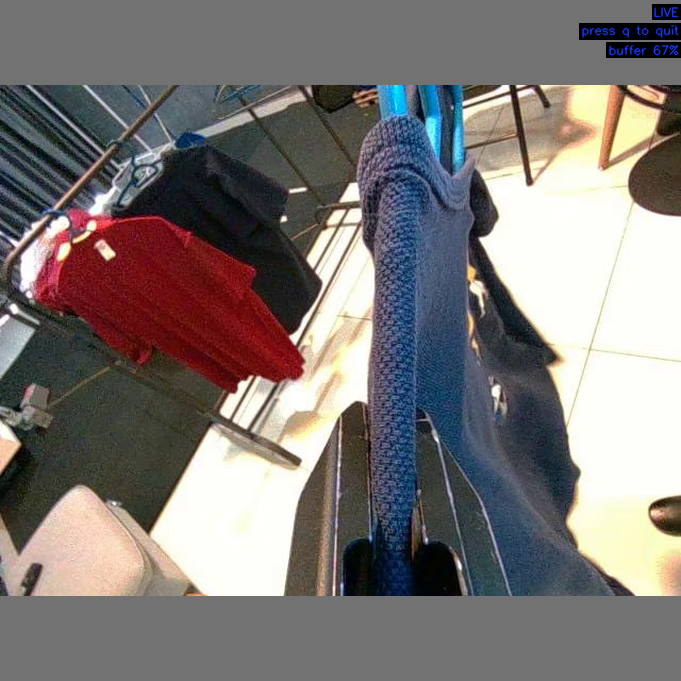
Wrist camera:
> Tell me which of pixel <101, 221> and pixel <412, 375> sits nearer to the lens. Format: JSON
{"value": "pixel <412, 375>"}
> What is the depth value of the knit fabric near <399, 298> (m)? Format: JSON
{"value_m": 0.077}
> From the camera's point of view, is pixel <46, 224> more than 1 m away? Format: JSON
{"value": false}
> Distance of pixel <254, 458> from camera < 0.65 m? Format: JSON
{"value": false}
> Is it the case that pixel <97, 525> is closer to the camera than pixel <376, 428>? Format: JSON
{"value": false}
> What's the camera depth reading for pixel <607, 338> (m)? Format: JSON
{"value_m": 1.018}
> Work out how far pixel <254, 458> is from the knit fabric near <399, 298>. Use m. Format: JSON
{"value_m": 1.316}
